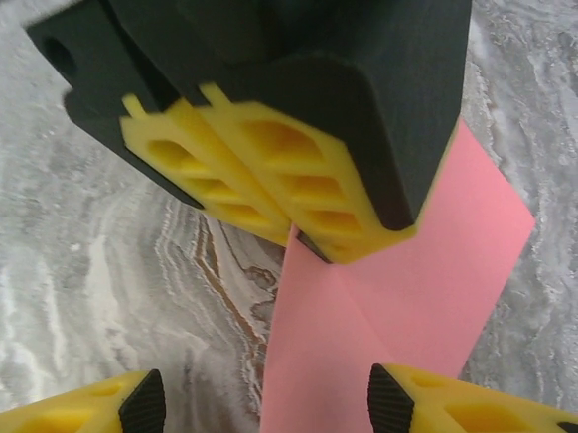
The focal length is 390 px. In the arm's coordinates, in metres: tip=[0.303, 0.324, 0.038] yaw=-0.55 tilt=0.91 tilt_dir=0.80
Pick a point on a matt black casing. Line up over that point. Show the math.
Matt black casing: at (340, 60)
Spot straight below the gripper: (247, 391)
Error right in the image ≈ -0.013 m (as if seen from straight overhead; perspective puts the point's pixel right of the landing spot)
Error up in the image ≈ 0.024 m
Image right, in the arm's axes = (cos(yaw), sin(yaw)) = (cos(-0.55), sin(-0.55)) = (0.853, -0.523)
Image up, in the arm's axes = (-sin(yaw), cos(yaw)) = (0.523, 0.853)
Move = error right * image right + error up * image up = -0.013 * (0.853, -0.523) + 0.024 * (0.523, 0.853) = (0.001, 0.027) m
New position = tip + move = (0.303, 0.324) + (0.001, 0.027) = (0.304, 0.351) m
Distance to move = sqrt(0.001^2 + 0.027^2) = 0.027 m
Already lined up (within 0.02 m)? 0.027 >= 0.02, so no
